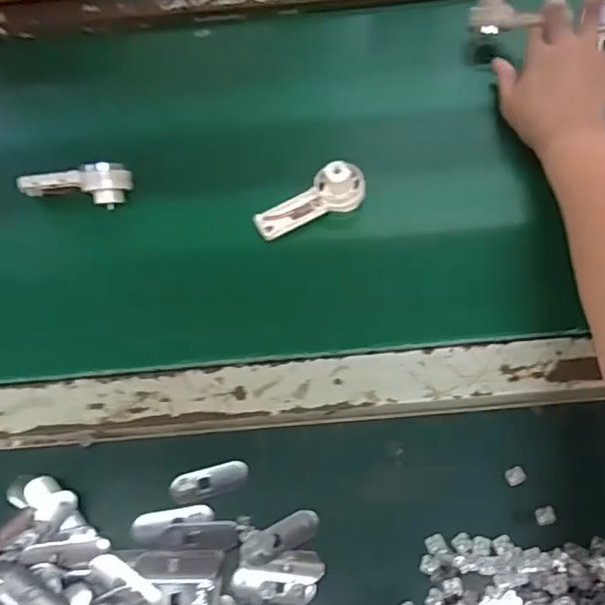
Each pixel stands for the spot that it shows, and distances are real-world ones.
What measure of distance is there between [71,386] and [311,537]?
7.97 inches

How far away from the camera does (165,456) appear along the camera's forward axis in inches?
14.55

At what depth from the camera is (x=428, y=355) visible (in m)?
0.385

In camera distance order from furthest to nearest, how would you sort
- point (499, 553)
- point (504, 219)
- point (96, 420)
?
point (504, 219) → point (96, 420) → point (499, 553)

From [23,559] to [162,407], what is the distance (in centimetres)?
12.2

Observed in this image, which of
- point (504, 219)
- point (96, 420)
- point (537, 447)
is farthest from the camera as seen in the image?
point (504, 219)

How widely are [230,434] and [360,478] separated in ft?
0.308

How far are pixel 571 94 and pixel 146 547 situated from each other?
45.8cm

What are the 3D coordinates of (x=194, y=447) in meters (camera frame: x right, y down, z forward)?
(-0.073, 0.100, 0.371)

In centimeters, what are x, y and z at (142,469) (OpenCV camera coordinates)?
(-10.7, 11.3, 36.6)

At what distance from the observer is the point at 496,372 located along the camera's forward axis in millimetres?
374

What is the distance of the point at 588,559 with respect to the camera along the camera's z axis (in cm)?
30.5

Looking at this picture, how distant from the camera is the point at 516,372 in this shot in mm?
372

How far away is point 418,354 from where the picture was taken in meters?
0.387

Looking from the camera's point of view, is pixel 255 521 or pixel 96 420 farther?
pixel 96 420

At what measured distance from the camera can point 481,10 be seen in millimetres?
524

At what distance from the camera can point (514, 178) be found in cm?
49.9

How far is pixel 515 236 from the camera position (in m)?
0.492

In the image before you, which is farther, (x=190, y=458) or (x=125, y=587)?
(x=190, y=458)

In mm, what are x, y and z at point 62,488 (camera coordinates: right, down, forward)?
(-155, 122, 357)

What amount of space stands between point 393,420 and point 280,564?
0.118 m

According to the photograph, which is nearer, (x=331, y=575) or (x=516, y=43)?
(x=331, y=575)

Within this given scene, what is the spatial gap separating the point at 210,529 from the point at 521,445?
0.211 m
